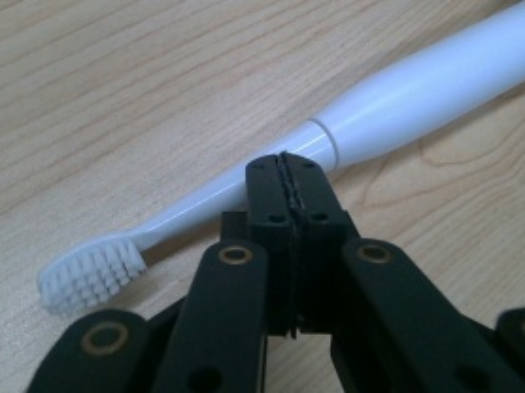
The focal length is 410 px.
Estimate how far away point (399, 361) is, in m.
0.051
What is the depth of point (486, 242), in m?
0.126
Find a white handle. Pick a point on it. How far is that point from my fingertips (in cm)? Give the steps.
Where the fingertips would meet: at (271, 193), depth ≈ 11.4 cm
White handle: at (454, 76), depth ≈ 12.5 cm
Forward = object depth - fingertip depth = 12.5 - 11.4 = 1.1 cm
Right of the fingertips ≈ 5.7 cm
Down from the fingertips ≈ -3.5 cm
Total distance = sqrt(forward^2 + right^2 + down^2) = sqrt(1.1^2 + 5.7^2 + (-3.5)^2) = 6.8 cm
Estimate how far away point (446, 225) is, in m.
0.127
